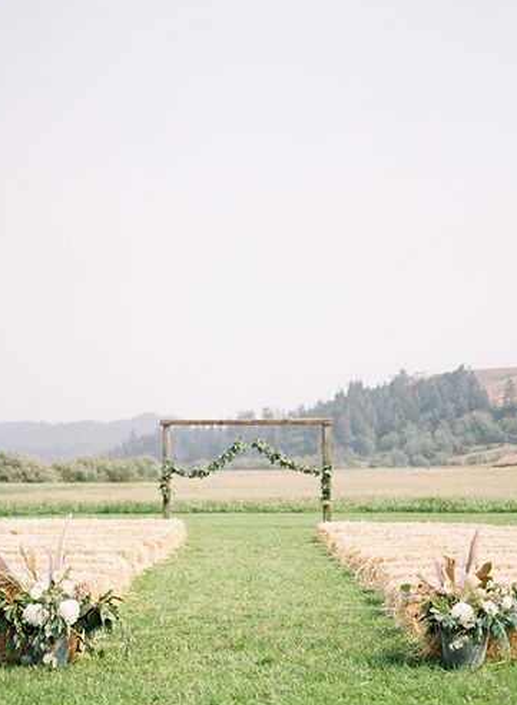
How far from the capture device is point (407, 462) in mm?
80051

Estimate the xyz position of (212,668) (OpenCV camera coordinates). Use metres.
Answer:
(-0.35, 2.42, 7.17)

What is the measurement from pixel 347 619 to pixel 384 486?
1119 inches

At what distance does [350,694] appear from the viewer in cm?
633

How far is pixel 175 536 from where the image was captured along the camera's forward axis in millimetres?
16876

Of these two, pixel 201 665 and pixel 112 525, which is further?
pixel 112 525

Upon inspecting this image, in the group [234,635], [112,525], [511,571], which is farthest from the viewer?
[112,525]

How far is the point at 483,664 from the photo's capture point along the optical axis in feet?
23.9

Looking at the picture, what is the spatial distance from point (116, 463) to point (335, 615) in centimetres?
4576

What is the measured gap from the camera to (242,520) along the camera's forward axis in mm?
24120

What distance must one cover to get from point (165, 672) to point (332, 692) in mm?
1385

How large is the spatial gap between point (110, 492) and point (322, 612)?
26236mm

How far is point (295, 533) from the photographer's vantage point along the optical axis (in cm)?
1970

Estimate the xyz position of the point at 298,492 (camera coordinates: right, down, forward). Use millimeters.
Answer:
(1429, 4995, 33679)

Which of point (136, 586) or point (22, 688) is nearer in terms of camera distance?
point (22, 688)

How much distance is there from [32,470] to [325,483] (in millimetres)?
32245

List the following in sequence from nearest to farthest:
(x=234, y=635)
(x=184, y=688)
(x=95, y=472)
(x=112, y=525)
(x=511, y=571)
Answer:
(x=184, y=688), (x=234, y=635), (x=511, y=571), (x=112, y=525), (x=95, y=472)

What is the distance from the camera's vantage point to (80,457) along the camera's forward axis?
54.9 meters

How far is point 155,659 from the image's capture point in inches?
295

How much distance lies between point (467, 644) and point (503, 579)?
269cm

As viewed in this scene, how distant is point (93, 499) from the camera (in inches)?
1181

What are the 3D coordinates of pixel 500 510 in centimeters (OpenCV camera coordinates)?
(699, 458, 2741)
